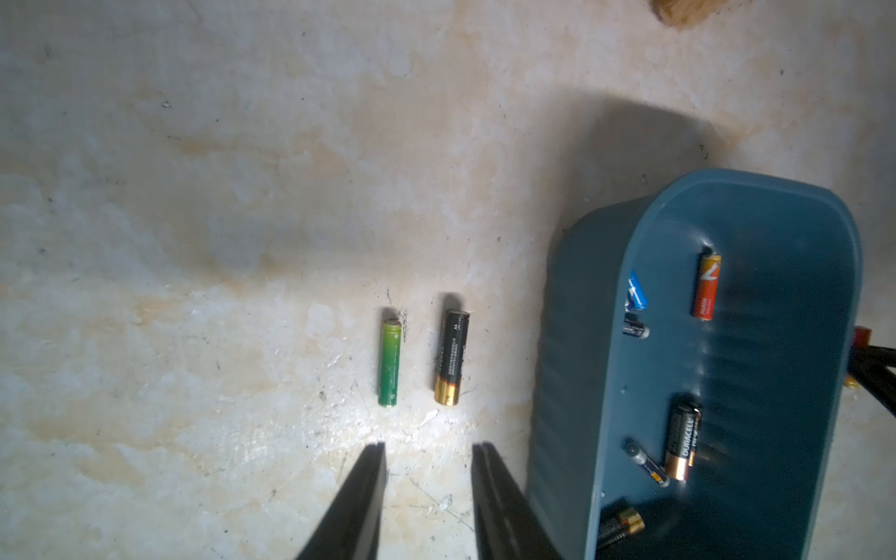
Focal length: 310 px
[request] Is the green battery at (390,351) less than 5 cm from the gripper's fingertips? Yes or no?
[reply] No.
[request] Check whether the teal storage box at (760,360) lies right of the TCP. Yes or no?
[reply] Yes.
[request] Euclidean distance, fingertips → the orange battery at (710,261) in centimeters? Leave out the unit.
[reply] 23.2
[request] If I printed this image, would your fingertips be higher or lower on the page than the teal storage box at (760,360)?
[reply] Lower.
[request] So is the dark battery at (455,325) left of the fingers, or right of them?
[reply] right
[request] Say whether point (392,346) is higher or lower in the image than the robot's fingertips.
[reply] Higher.
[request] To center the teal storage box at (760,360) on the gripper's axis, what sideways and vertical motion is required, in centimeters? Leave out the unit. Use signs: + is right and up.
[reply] (21.6, -5.0)
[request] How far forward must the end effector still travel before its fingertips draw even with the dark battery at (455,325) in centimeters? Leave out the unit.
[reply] 7.8
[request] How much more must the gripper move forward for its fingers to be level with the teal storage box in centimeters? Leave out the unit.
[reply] 10.0
